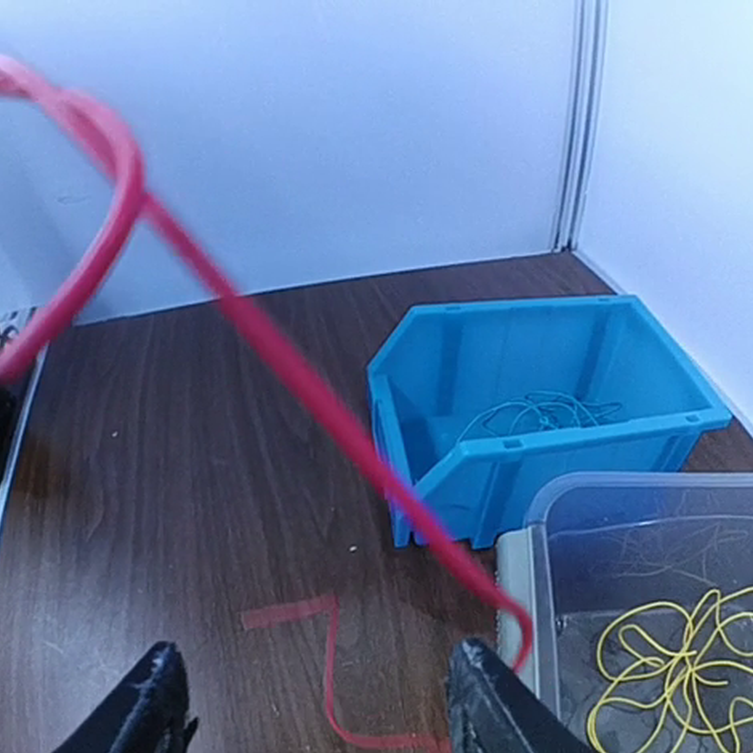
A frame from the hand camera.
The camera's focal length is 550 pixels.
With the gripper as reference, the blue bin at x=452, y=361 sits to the right.
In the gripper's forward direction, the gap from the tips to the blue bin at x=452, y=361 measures 13.3 in.
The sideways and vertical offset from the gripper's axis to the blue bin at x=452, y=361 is 4.4 in right and 2.8 in down.
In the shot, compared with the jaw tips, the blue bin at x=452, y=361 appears higher.
